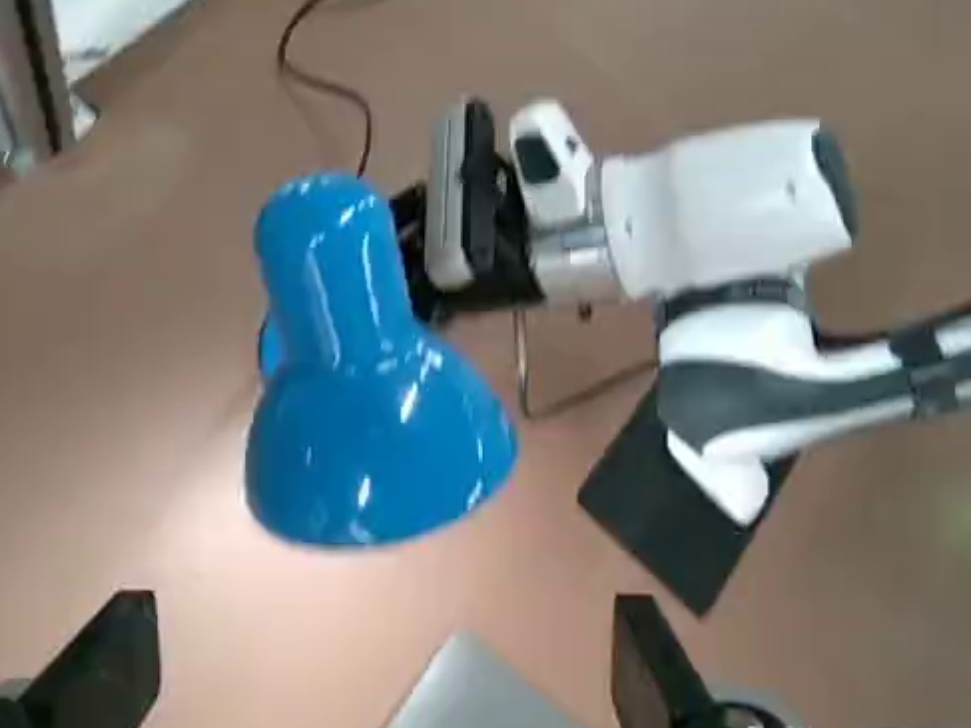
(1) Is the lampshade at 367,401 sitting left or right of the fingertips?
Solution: left
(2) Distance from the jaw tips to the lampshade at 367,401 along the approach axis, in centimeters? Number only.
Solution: 11.5
